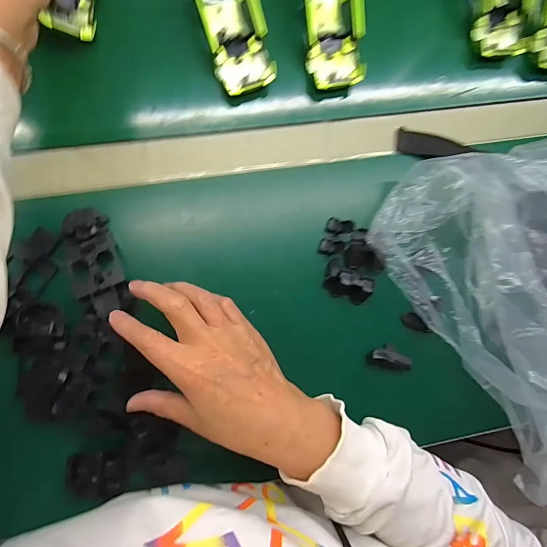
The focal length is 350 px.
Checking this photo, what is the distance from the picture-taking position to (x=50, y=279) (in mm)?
296

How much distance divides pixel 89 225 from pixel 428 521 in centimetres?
35.5

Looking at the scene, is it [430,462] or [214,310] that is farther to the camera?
[430,462]

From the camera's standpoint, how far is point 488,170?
1.064ft

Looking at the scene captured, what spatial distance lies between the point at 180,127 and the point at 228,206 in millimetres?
93

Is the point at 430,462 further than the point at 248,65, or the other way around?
the point at 248,65

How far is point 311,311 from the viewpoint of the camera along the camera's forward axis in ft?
1.191

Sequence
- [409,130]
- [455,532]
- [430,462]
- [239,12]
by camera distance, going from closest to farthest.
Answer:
[455,532] < [430,462] < [239,12] < [409,130]

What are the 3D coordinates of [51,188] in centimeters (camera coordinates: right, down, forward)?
(-20.9, -8.0, 30.3)

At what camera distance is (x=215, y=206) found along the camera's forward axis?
0.339 m

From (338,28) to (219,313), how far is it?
12.73 inches

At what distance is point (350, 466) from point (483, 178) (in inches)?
10.50

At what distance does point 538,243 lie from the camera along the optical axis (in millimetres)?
360

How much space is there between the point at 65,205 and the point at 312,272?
0.244 m

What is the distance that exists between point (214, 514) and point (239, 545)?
23 millimetres

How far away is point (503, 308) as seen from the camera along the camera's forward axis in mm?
357

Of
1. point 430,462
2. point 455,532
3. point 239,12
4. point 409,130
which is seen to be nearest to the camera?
point 455,532

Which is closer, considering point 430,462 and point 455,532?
point 455,532

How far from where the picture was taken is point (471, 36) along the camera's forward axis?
40.7 cm

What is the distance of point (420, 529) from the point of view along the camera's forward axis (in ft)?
0.880

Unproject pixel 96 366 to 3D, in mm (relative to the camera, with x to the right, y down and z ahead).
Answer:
(-155, 80, 288)

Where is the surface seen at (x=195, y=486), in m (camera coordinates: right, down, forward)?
(-0.070, 0.183, 0.299)

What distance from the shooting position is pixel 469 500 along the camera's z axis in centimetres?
28.8
